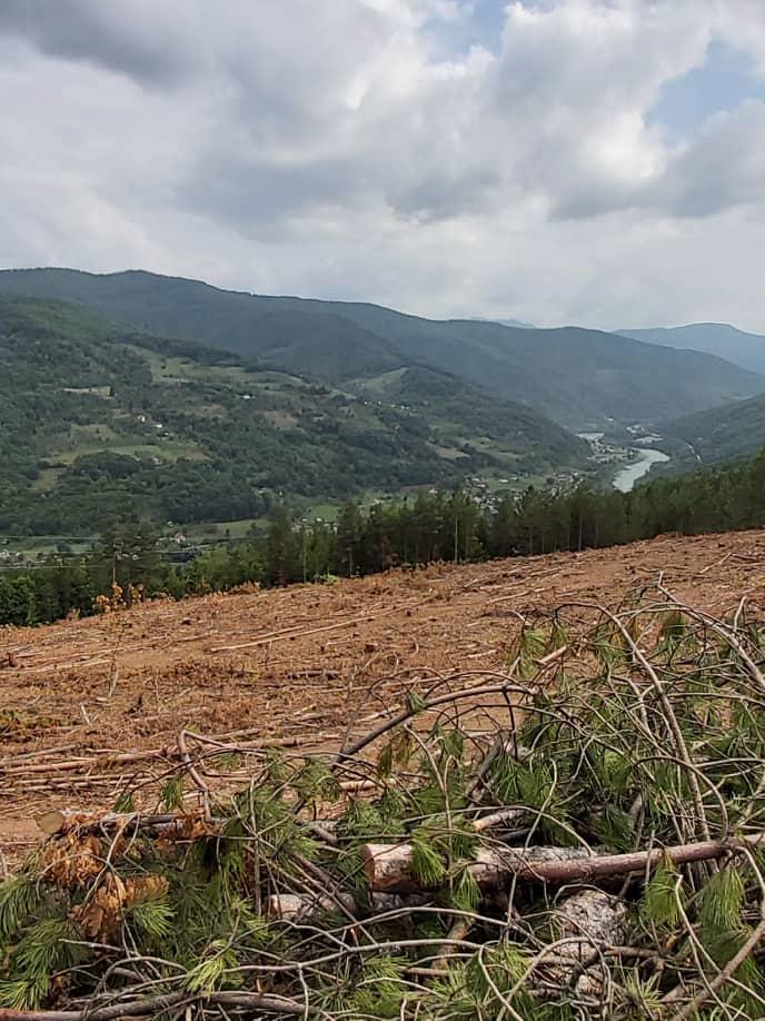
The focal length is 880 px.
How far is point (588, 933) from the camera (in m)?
2.06
